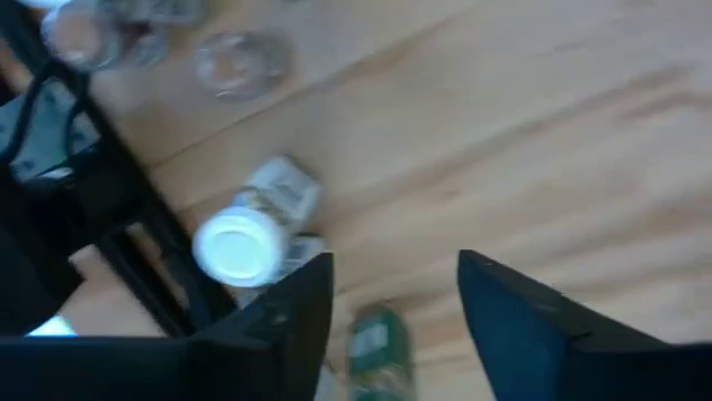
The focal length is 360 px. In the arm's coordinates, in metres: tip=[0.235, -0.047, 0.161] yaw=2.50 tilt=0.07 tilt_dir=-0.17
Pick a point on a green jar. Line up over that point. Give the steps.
Green jar: at (376, 345)
Where the gripper would land: (386, 142)
Gap right in the image ≈ -0.005 m
Gap up in the image ≈ -0.151 m
Image right, in the arm's axes = (cos(yaw), sin(yaw)) = (cos(2.50), sin(2.50)) = (-0.801, 0.598)
Image up, in the arm's axes = (-sin(yaw), cos(yaw)) = (-0.598, -0.801)
Move = gap right * image right + gap up * image up = -0.005 * (-0.801, 0.598) + (-0.151) * (-0.598, -0.801) = (0.094, 0.118) m
New position = tip + move = (0.235, -0.047) + (0.094, 0.118) = (0.329, 0.071) m
Length of the move = sqrt(0.094^2 + 0.118^2) = 0.151 m
Lined up already (within 0.02 m)? 0.151 >= 0.02, so no
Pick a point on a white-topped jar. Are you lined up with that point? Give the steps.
White-topped jar: at (237, 245)
Where the gripper would land: (386, 142)
Gap right in the image ≈ -0.081 m
Gap up in the image ≈ -0.035 m
Image right, in the arm's axes = (cos(yaw), sin(yaw)) = (cos(2.50), sin(2.50)) = (-0.801, 0.598)
Image up, in the arm's axes = (-sin(yaw), cos(yaw)) = (-0.598, -0.801)
Move = gap right * image right + gap up * image up = -0.081 * (-0.801, 0.598) + (-0.035) * (-0.598, -0.801) = (0.086, -0.020) m
New position = tip + move = (0.235, -0.047) + (0.086, -0.020) = (0.321, -0.067) m
Length of the move = sqrt(0.086^2 + (-0.020)^2) = 0.088 m
Lined up (within 0.02 m)? 0.088 >= 0.02, so no
